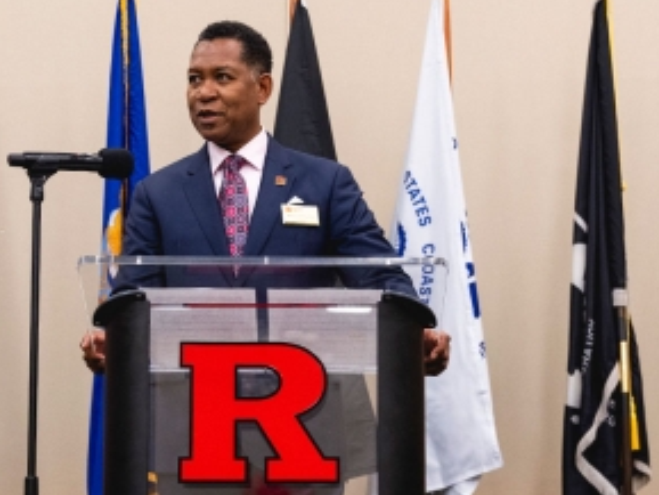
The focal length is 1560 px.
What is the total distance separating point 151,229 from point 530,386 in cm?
181

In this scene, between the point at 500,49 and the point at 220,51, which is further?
the point at 500,49

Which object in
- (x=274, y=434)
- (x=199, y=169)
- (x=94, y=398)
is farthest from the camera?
(x=94, y=398)

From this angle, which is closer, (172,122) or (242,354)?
(242,354)

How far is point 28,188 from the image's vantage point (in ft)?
16.0

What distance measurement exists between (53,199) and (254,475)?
2.65m

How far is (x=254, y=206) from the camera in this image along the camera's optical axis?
349 centimetres

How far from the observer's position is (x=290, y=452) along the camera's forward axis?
2.42 metres

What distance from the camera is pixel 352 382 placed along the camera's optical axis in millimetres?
2497

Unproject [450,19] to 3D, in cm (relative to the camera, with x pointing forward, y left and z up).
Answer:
(502, -38, 72)

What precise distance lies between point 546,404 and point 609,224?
2.04ft

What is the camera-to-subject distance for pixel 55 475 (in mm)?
4753

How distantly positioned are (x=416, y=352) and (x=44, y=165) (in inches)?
43.3

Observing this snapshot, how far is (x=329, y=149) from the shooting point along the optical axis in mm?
4692

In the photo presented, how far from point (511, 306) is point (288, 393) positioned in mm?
2583

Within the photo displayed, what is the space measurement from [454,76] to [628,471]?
1.39 metres

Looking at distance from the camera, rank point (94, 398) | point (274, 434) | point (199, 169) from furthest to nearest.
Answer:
point (94, 398), point (199, 169), point (274, 434)

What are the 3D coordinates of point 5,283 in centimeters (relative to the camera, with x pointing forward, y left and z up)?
(486, 102, -11)

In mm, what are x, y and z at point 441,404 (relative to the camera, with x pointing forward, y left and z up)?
(4523, -324, -457)

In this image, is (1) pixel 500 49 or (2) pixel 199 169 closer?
(2) pixel 199 169

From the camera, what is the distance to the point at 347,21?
5.05 meters

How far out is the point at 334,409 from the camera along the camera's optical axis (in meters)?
2.47

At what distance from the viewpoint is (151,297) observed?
2523 millimetres
